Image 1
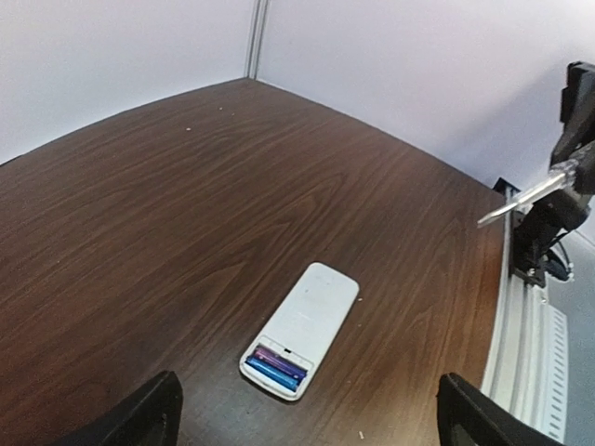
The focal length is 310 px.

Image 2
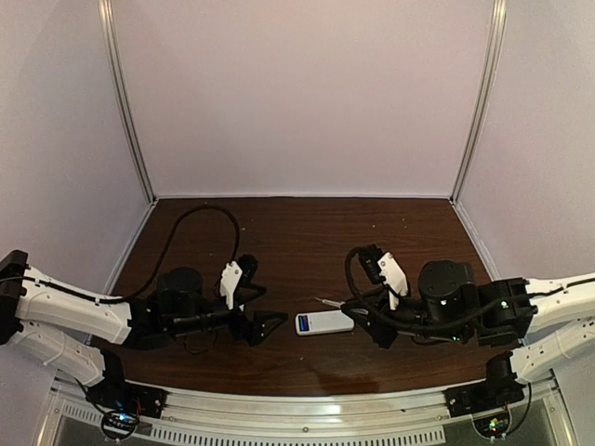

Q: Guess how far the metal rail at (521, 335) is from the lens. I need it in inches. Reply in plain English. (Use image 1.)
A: Close to 11.9 inches.
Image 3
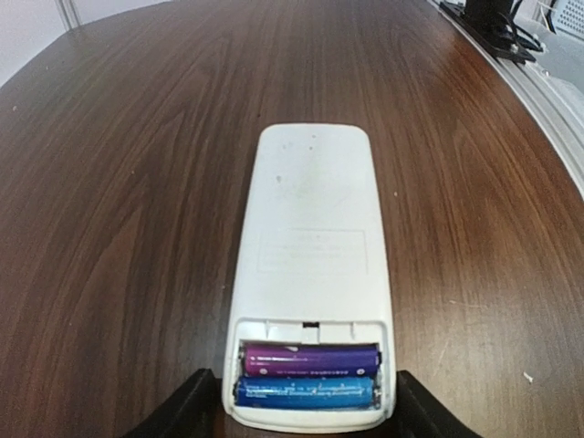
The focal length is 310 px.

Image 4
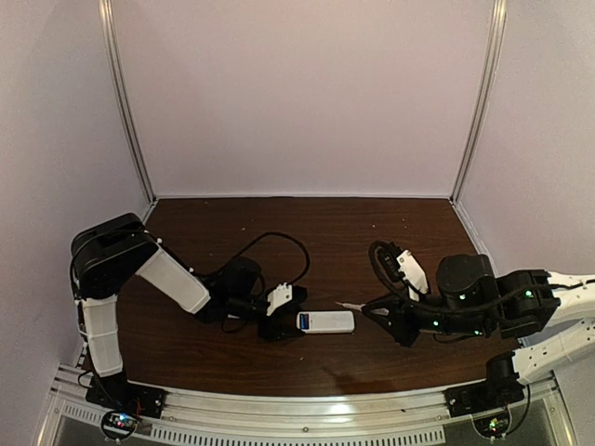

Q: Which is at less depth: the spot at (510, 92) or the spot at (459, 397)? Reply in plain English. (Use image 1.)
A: The spot at (459, 397) is nearer.
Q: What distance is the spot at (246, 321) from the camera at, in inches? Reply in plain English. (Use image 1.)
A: Roughly 10.4 inches from the viewpoint.
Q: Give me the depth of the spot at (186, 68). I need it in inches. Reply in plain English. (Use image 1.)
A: Roughly 24.3 inches from the viewpoint.
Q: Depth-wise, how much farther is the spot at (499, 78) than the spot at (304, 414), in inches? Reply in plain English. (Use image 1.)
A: Close to 11.3 inches.
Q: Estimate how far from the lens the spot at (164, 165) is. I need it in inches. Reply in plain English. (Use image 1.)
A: That's 16.1 inches.
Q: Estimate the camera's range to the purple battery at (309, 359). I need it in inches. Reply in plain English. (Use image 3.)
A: Roughly 3.4 inches from the viewpoint.
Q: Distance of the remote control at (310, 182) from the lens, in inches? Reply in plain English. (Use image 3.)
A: About 4.8 inches.
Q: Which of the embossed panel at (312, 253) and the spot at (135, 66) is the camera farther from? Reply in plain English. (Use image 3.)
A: It would be the spot at (135, 66).
